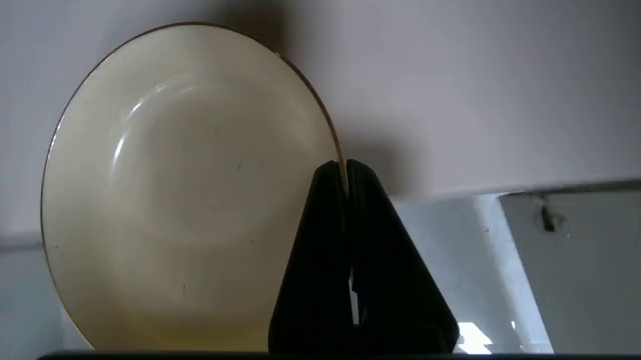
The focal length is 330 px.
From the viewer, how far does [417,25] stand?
0.511 ft

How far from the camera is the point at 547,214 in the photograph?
31.3cm

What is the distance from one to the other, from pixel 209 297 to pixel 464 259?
18.49 inches

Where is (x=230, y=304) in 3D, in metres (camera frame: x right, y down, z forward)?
(-0.044, 0.063, 0.162)

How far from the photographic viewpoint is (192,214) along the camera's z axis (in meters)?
0.172

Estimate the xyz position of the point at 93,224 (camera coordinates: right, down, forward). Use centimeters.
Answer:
(-12.0, 2.4, 17.2)

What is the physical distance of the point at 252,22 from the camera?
17.5 centimetres

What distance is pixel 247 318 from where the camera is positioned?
15.8cm

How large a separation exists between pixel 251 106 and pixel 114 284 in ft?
0.379

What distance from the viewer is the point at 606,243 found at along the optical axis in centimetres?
24.7

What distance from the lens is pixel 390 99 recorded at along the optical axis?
0.160 m

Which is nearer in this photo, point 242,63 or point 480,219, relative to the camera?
point 242,63

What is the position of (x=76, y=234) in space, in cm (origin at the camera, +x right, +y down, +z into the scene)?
(-12.5, 2.9, 16.7)

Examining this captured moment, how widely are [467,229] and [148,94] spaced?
49.9 centimetres

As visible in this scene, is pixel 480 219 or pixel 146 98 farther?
pixel 480 219

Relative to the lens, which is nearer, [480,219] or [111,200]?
[111,200]

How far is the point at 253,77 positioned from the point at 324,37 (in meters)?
0.041

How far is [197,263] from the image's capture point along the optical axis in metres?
0.170

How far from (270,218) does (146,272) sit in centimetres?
7.3

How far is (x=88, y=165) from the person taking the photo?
0.173m

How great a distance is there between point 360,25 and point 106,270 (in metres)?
0.179
